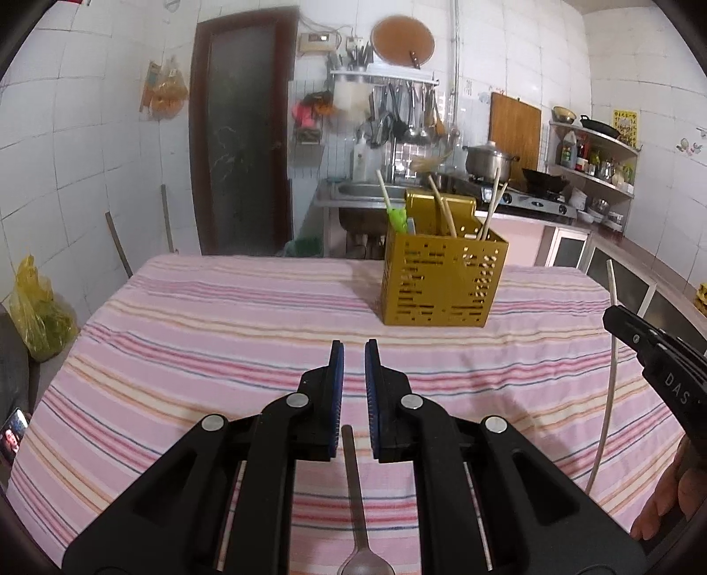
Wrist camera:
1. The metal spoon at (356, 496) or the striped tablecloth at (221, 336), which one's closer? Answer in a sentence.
The nearer one is the metal spoon.
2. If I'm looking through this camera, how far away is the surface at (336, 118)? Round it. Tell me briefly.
Maybe 131 cm.
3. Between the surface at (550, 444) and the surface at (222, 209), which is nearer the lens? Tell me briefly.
The surface at (550, 444).
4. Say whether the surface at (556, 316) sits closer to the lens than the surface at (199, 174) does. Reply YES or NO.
YES
